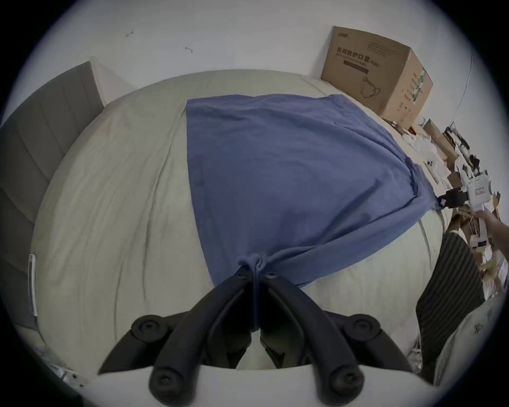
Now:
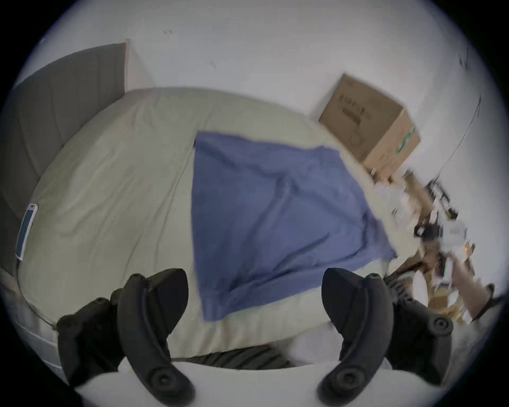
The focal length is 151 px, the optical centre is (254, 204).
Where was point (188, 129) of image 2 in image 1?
[171, 112]
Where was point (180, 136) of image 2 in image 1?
[161, 122]
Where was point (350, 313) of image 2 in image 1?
on the gripper
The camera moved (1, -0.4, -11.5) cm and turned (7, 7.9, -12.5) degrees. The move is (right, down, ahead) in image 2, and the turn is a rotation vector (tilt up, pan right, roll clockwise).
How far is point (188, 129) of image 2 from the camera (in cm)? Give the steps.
In image 1: (171, 112)
Lens distortion: too large to triangulate
Depth by eye: about 42.1 cm
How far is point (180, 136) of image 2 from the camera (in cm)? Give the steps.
In image 1: (161, 122)
Lens distortion: too large to triangulate
Depth by eye: about 38.4 cm
